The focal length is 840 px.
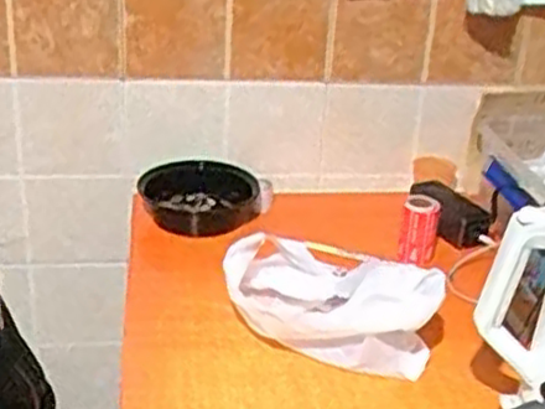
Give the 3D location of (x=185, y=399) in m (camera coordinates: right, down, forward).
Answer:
(-0.091, 0.204, 0.878)

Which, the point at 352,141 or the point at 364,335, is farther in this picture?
the point at 352,141

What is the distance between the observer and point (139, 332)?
0.972 meters

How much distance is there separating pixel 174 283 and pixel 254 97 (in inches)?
13.52

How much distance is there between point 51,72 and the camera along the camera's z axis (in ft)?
3.994

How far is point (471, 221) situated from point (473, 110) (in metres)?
0.188

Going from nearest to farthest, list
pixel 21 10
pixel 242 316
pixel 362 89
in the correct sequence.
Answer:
pixel 242 316
pixel 21 10
pixel 362 89

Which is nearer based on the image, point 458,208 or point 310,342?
point 310,342

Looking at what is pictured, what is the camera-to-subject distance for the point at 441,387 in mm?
919

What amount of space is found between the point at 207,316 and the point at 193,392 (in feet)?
0.482

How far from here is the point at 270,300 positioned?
102.9 centimetres

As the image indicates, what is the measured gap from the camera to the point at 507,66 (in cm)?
131.0

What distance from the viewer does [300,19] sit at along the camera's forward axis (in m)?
1.232

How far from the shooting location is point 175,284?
109.2cm

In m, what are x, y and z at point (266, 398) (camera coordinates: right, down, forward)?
(-0.006, 0.205, 0.885)

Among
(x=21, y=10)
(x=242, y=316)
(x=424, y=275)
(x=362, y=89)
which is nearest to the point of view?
(x=424, y=275)

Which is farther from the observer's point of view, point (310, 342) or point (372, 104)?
point (372, 104)

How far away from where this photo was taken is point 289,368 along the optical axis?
0.930 metres

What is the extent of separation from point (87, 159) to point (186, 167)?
0.149 meters

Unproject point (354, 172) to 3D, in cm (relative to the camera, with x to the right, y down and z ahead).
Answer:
(13.4, -5.1, 135.6)

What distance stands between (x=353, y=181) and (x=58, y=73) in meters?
0.489

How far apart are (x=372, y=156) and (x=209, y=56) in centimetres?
31.7

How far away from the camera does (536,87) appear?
133.7 cm
